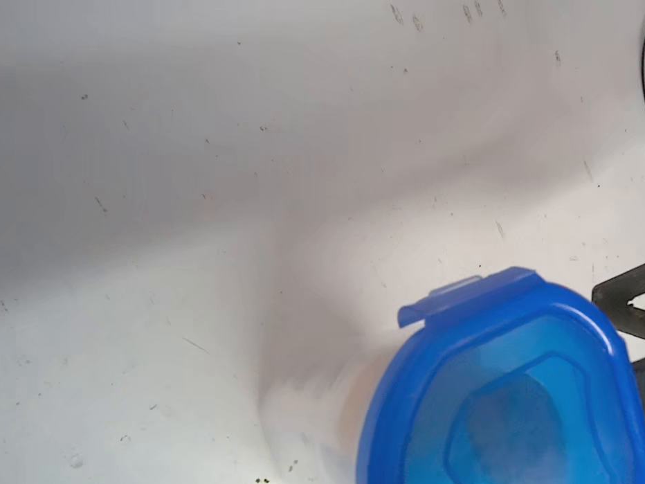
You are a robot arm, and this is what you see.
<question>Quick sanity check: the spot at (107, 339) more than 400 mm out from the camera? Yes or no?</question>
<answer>no</answer>
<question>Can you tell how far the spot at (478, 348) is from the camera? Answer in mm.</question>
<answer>The depth is 96 mm.</answer>
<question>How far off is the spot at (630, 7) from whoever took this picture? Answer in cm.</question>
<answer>It's roughly 37.0 cm from the lens.</answer>
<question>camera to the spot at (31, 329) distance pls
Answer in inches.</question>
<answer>The spot at (31, 329) sits about 8.0 in away.</answer>
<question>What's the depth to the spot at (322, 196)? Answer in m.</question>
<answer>Estimated at 0.249 m.</answer>
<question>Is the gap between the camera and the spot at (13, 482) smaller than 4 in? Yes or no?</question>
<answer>no</answer>
